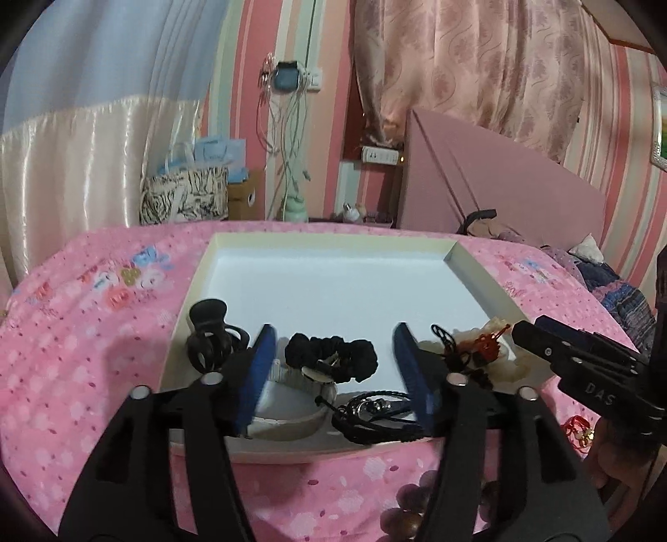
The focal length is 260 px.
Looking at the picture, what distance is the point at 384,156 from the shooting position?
927 millimetres

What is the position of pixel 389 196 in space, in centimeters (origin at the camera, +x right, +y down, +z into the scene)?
(24.3, -30.1, 107.6)

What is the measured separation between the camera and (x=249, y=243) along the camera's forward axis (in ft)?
0.975

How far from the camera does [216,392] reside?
0.222 ft

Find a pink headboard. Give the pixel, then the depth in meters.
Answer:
[500, 184], 0.963 meters

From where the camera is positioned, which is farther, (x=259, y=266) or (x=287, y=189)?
(x=287, y=189)

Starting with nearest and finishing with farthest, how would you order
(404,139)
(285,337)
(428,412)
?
(428,412), (285,337), (404,139)

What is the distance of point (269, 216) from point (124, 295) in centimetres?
87.2

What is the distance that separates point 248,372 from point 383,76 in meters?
1.009

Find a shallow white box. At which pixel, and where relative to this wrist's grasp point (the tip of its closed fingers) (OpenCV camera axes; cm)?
[334, 288], offset (0.1, -1.1, 14.6)

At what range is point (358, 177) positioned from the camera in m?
1.008

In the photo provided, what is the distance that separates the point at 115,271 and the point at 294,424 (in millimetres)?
277

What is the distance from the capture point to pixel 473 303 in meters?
0.280

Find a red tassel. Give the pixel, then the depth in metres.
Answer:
(486, 346), 0.184 metres

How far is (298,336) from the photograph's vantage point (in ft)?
0.595

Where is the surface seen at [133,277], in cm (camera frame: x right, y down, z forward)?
(-22.8, 1.3, 22.9)

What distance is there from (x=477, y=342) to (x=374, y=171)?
929mm

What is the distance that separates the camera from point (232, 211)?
0.733 meters

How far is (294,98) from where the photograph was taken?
80.1 cm

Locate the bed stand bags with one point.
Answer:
(184, 196)

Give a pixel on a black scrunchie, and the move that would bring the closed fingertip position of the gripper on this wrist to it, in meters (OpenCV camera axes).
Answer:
(334,355), offset (0.001, 0.026, 0.039)

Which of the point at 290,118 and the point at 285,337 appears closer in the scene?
the point at 285,337

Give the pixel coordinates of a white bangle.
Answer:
(288, 411)
